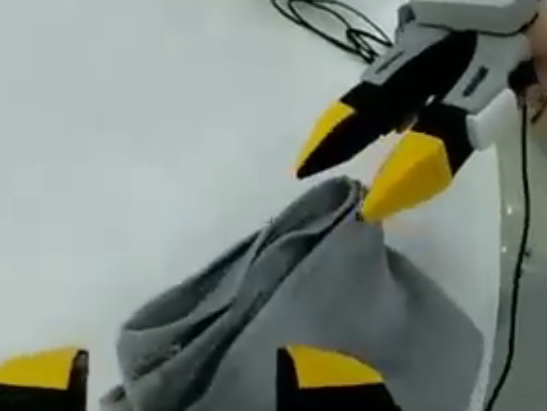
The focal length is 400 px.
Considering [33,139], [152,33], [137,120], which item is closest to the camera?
[33,139]

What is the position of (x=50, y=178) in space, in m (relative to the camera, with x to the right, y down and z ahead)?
(-0.130, -0.014, 0.209)

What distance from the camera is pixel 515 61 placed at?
17.9 cm

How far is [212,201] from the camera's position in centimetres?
26.0

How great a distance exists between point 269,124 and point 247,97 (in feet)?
0.121

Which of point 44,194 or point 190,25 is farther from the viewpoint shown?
point 190,25

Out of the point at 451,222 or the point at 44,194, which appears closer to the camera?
the point at 44,194

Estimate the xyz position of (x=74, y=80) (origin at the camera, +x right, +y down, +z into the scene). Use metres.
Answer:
(-0.151, -0.096, 0.271)

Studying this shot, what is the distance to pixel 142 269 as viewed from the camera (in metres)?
0.204

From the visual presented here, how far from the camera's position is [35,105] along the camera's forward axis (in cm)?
23.6

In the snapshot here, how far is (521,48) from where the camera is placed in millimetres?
179

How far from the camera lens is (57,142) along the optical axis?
22.7 cm

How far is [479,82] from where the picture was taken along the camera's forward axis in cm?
18.5

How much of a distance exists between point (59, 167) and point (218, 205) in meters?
0.104

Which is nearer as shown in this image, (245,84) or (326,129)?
(326,129)

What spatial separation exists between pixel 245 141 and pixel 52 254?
0.595ft

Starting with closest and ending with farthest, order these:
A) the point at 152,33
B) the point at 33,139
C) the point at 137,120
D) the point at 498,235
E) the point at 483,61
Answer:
the point at 483,61 < the point at 33,139 < the point at 137,120 < the point at 152,33 < the point at 498,235

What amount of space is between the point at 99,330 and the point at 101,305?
0.014 m

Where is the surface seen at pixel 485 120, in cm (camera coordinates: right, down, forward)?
(10.8, -3.9, 17.8)

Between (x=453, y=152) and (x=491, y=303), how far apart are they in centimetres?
24.8

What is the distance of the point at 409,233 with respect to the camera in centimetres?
34.9

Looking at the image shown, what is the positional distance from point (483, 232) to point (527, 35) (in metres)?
0.298

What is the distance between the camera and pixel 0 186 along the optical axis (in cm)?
18.8
